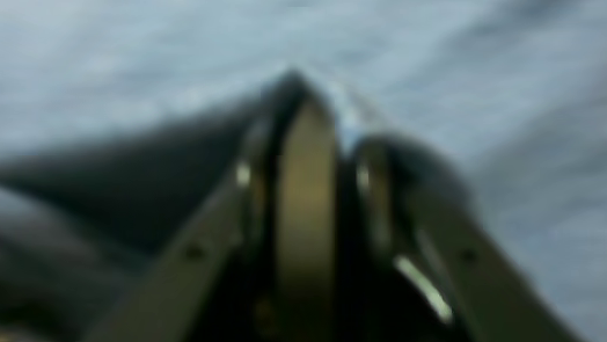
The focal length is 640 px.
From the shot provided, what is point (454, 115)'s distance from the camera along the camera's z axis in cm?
22.4

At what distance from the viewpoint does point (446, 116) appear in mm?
224

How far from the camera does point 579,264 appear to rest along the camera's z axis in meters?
0.20

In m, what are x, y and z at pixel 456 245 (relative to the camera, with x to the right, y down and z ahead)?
(0.020, 0.010, 0.082)

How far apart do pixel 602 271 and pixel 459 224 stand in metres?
0.13

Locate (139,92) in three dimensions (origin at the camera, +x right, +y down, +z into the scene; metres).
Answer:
(-0.067, -0.032, 0.270)

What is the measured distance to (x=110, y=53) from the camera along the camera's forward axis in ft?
0.92

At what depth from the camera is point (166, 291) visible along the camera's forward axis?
7.7 centimetres

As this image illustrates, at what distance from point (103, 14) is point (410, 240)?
0.786 feet

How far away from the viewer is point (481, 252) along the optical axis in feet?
0.27

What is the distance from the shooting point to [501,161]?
215 millimetres

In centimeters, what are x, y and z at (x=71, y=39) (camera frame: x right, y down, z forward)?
(-10.2, -5.7, 29.0)

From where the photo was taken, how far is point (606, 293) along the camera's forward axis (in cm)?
19.4

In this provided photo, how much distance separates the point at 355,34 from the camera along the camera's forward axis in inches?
9.76
